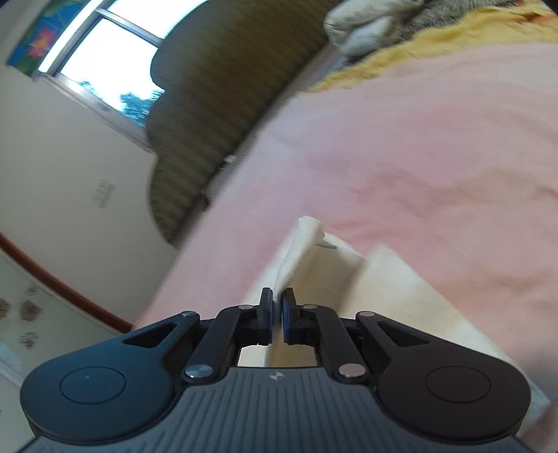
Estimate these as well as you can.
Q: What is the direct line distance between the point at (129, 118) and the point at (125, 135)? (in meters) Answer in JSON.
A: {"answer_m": 0.105}
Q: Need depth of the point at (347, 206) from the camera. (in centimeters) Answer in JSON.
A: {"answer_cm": 22.7}
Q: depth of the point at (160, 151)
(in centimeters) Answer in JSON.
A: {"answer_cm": 132.0}
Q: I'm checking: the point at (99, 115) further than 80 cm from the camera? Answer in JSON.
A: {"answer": true}
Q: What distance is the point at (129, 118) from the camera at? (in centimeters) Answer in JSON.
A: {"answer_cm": 125.6}
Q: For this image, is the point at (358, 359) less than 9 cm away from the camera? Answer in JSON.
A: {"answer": true}
